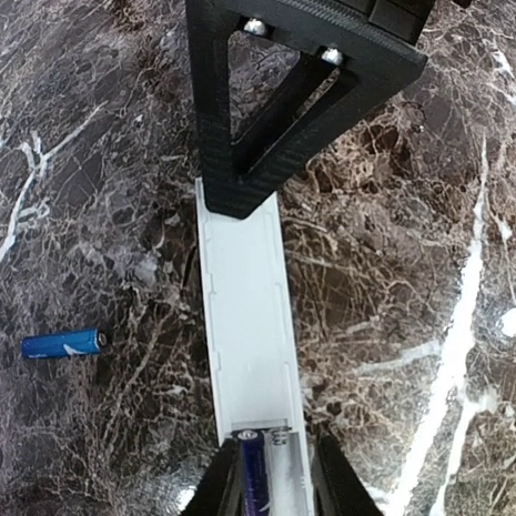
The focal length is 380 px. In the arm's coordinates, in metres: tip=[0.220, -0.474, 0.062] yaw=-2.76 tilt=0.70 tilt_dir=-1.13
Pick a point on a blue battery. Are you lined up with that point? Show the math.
Blue battery: pixel (88, 341)
Spot straight below the gripper: (283, 436)
Error right in the picture ≈ -0.079 m
Error up in the picture ≈ 0.032 m
Picture right, in the arm's axes = (cos(yaw), sin(yaw)) = (cos(-2.76), sin(-2.76)) = (-0.928, -0.372)
Picture up, in the arm's axes = (-sin(yaw), cos(yaw)) = (0.372, -0.928)
Move = error right × picture right + error up × picture up = -0.079 × (-0.928, -0.372) + 0.032 × (0.372, -0.928) = (0.085, 0.000) m
Target = tip + move = (0.220, -0.474) + (0.085, 0.000) = (0.305, -0.474) m
Length of the move = √(0.085² + 0.000²) = 0.085 m
Lined up (within 0.02 m)? 0.085 ≥ 0.02, so no
